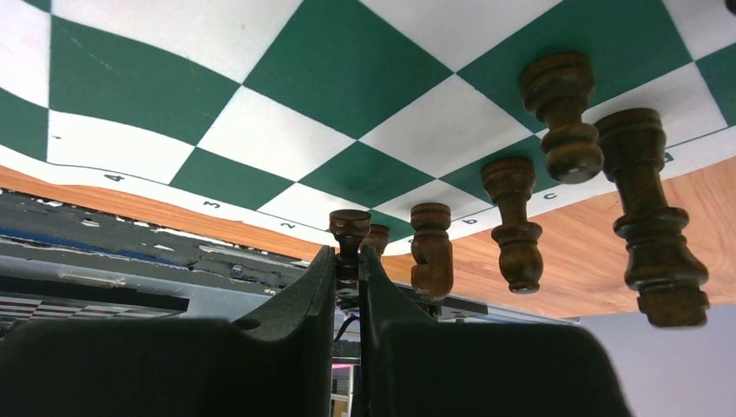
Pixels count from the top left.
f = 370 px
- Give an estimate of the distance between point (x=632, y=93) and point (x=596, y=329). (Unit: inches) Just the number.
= 20.9
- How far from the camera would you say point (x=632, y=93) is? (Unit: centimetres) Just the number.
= 9.2
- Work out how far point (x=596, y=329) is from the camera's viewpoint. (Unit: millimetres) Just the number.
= 512
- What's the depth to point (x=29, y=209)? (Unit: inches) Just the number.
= 7.0
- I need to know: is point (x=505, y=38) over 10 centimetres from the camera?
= no
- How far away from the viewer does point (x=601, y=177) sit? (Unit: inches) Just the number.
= 5.2
